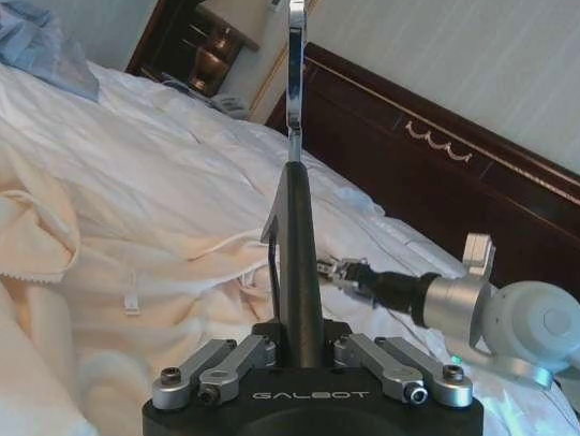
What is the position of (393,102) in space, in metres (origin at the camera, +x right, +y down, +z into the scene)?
(0.506, -0.561, 2.103)

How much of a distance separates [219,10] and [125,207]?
86.09 inches

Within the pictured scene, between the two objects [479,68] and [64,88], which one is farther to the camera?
[479,68]

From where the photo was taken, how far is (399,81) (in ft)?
7.095

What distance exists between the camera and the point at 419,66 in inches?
83.19

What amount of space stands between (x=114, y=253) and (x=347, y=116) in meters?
1.956

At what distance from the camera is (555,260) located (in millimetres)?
1645

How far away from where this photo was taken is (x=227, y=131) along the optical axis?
4.672 ft

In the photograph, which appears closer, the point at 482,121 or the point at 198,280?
the point at 198,280

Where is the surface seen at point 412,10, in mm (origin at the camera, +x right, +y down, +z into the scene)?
(615, -1046, 2184)

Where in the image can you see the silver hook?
(296,69)

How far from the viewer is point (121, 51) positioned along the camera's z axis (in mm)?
3520

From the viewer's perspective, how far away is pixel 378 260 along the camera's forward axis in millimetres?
996

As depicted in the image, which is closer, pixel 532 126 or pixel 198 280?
pixel 198 280

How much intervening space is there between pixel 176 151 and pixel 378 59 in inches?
62.64

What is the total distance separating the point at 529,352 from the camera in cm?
40.2

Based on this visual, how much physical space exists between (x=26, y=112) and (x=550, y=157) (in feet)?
5.984

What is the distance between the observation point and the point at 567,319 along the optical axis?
39.4 centimetres
